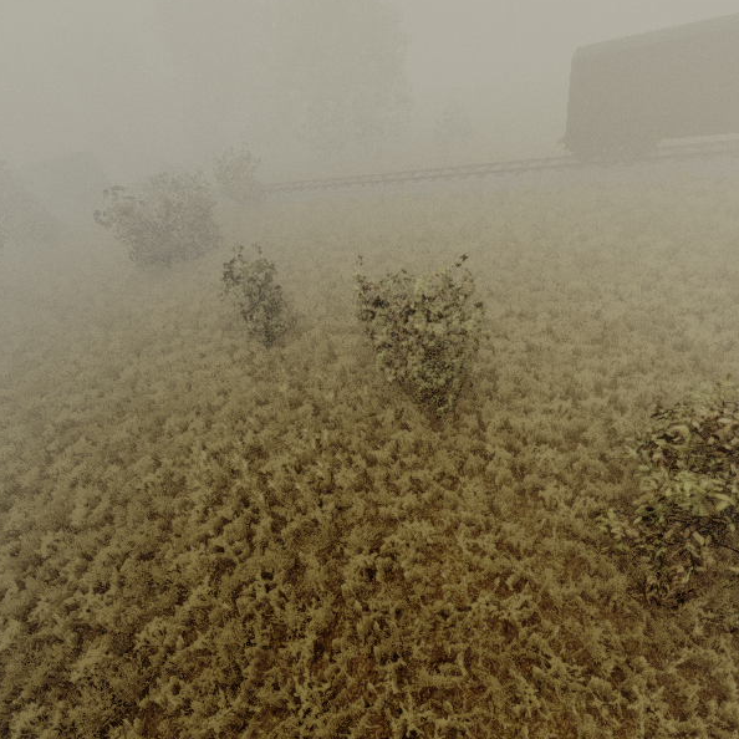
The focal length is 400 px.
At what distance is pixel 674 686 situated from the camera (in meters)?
5.56

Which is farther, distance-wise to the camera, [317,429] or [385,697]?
[317,429]

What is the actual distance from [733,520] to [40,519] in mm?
14105

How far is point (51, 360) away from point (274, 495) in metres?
14.3

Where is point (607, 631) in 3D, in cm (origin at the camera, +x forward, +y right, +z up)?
(617, 371, -408)

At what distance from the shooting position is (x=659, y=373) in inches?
383

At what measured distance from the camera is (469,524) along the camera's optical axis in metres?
8.00

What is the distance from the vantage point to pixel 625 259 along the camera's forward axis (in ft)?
45.5

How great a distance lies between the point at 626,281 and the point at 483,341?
529 centimetres

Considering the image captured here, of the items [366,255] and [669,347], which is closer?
[669,347]

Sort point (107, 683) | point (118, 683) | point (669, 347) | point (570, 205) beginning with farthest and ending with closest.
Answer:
1. point (570, 205)
2. point (669, 347)
3. point (107, 683)
4. point (118, 683)

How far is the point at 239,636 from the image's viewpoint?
700 cm

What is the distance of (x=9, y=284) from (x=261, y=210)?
691 inches

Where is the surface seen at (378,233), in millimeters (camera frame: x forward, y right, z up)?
(20959, 491, 7158)

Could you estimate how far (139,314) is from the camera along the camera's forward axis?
62.1 ft

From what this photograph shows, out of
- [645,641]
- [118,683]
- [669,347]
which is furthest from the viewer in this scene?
[669,347]

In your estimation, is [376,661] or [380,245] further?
[380,245]

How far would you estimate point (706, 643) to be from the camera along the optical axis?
5.68 meters

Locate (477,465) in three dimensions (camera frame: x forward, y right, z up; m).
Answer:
(8.63, 2.34, -2.10)
